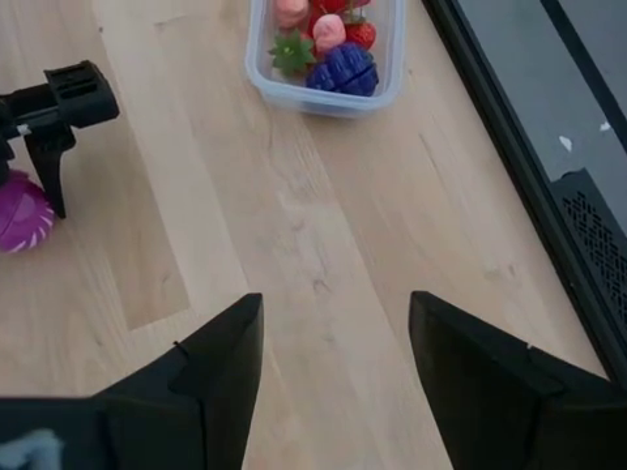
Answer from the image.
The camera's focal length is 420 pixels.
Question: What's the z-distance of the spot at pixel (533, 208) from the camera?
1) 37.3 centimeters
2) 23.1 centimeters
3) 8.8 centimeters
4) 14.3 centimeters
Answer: 1

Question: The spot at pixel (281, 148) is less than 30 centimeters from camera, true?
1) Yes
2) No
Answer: 2

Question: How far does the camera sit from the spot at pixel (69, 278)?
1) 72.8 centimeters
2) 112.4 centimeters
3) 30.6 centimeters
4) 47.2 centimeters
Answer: 3

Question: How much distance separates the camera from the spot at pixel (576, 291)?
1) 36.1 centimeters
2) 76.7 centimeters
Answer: 1

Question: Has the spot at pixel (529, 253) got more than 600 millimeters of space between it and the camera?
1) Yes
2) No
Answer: 2

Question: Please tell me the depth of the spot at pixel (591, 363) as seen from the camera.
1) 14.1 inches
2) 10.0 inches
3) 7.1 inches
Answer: 1

